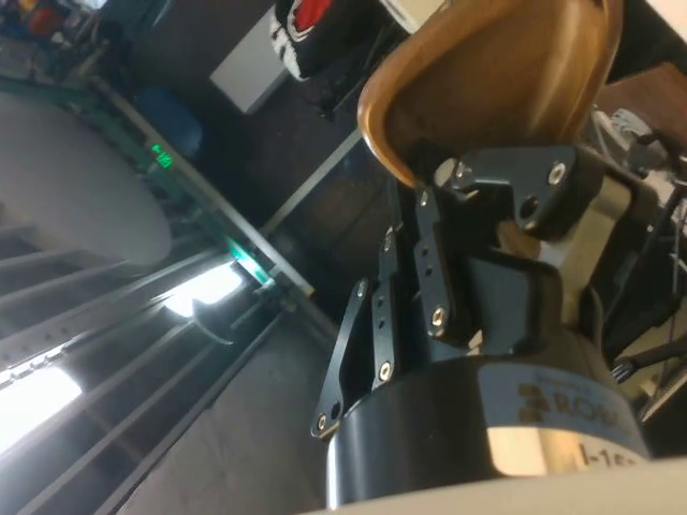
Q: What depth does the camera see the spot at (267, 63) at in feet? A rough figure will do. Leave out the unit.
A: 14
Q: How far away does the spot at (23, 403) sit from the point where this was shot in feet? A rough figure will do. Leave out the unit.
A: 7
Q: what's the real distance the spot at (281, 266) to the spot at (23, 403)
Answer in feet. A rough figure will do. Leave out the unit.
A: 8
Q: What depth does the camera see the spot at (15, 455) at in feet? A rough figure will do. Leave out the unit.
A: 7
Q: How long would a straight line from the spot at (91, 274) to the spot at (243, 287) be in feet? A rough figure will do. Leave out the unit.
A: 4
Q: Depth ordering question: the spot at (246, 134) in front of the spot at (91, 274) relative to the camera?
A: no
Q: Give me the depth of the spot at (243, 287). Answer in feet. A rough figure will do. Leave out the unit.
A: 14
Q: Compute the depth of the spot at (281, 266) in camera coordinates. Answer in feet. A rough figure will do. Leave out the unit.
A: 15
